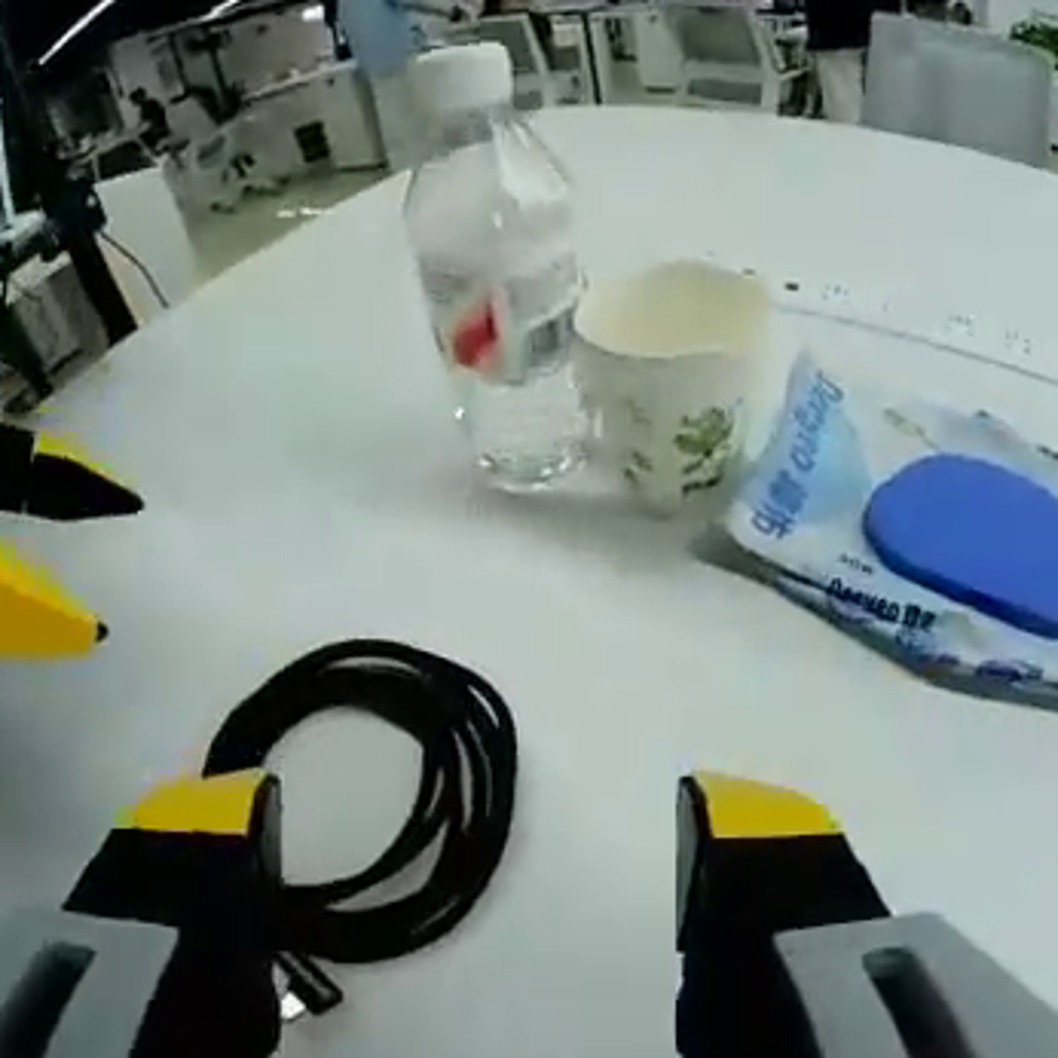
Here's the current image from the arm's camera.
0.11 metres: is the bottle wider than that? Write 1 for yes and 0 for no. 0
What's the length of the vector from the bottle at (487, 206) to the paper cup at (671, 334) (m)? They're about 0.07 metres apart.
